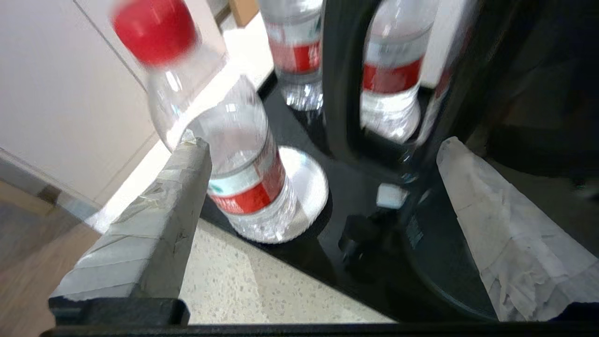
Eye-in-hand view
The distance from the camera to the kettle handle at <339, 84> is 0.134 m.
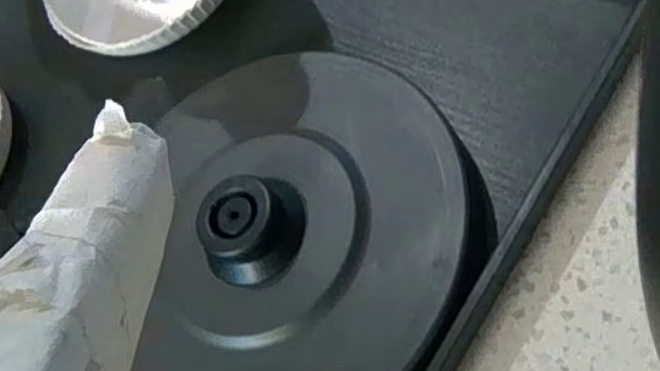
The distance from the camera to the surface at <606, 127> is 0.233 m.
